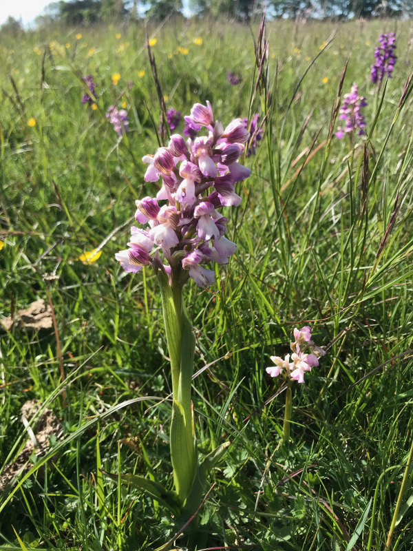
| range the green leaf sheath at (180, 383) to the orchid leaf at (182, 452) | 31 mm |
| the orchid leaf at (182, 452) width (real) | 10 mm |
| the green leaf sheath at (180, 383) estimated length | 90 mm |
